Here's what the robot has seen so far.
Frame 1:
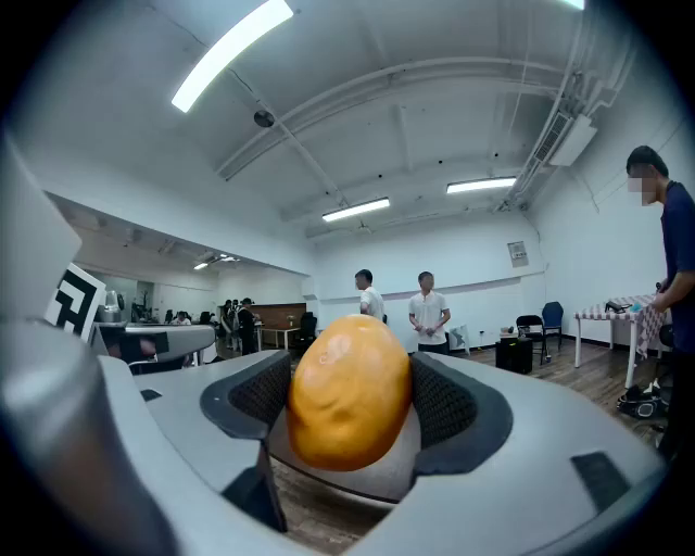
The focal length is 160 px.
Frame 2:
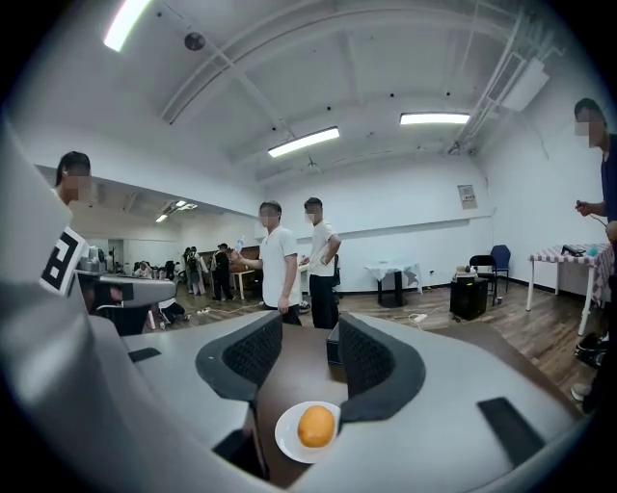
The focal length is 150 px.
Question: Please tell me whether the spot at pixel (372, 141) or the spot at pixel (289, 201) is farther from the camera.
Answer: the spot at pixel (289, 201)

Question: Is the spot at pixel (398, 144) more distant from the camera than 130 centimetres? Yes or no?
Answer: yes

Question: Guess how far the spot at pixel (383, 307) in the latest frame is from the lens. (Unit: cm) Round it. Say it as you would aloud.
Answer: two hundred thirty-nine centimetres

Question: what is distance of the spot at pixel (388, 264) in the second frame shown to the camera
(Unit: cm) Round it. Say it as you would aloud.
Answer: two hundred sixty-eight centimetres

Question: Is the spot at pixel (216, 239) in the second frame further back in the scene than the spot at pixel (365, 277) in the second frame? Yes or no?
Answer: yes

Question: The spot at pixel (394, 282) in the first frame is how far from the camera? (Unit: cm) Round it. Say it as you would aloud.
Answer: three hundred ninety-nine centimetres

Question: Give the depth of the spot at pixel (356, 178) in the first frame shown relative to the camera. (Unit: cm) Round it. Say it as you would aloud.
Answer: two hundred ninety-four centimetres

